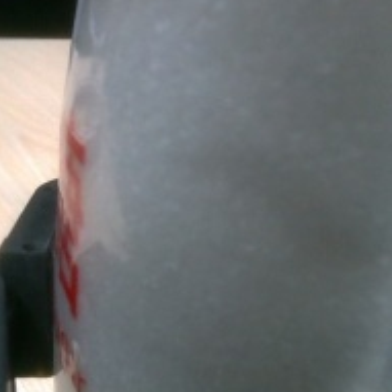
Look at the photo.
1. Depth to the spot at (29, 263), please.
about 7 cm
2. Depth to the spot at (11, 117), please.
about 37 cm
3. Depth to the spot at (58, 17), please.
about 64 cm
4. Depth to the spot at (19, 35), please.
about 61 cm
5. Depth to the spot at (15, 126), please.
about 36 cm
6. Depth to the spot at (50, 167), please.
about 32 cm
7. The spot at (39, 306) is how far from the camera?
about 7 cm
8. How far apart are the spot at (11, 117) and the spot at (29, 263) in real space, point to point?
about 33 cm
